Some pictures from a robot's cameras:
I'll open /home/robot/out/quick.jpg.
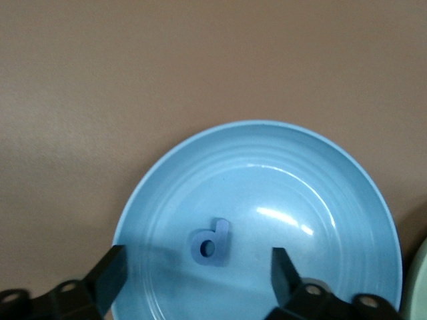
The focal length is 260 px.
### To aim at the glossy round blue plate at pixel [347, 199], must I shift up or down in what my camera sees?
Up.

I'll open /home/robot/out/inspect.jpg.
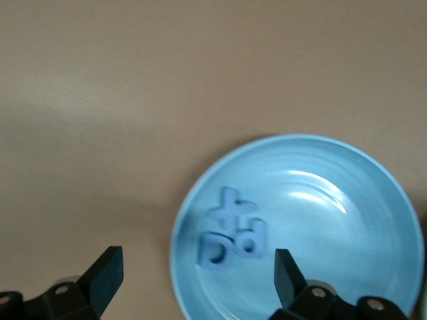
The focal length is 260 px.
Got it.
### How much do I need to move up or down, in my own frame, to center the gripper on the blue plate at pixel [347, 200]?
Up 2.5cm.

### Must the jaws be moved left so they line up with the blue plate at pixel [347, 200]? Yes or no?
No.

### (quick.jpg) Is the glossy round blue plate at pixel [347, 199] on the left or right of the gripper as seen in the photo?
Right.

